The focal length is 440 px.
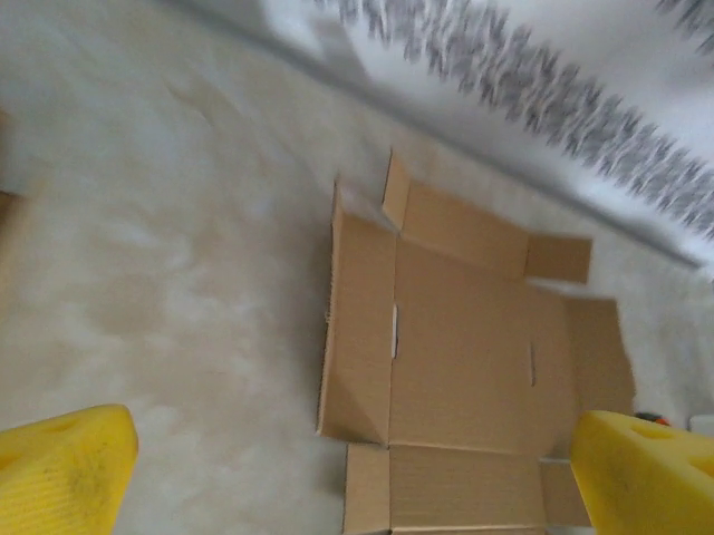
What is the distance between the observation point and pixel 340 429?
0.880 ft

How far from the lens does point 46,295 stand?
209 mm

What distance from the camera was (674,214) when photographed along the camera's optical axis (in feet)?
1.749

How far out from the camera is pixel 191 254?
0.252 metres

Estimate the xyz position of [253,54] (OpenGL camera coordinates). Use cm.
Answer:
(-7.0, 15.9, -31.9)

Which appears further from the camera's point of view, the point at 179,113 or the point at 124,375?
the point at 179,113

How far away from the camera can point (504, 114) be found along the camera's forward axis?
15.85 inches

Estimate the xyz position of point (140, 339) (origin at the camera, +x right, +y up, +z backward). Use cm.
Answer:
(-10.8, -3.5, -22.5)

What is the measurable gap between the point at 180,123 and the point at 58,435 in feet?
0.778

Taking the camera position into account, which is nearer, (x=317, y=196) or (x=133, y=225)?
(x=133, y=225)

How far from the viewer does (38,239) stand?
21.4cm

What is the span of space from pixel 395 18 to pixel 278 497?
1.088 feet

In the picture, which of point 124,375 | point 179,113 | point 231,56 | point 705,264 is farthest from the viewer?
point 705,264

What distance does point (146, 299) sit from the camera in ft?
0.764

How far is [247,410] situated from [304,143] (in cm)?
18.8

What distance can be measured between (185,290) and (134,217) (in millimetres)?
49

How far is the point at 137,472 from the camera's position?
0.208 meters

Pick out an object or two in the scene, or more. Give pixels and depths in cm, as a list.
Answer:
- blank (469, 357): 34.2 cm
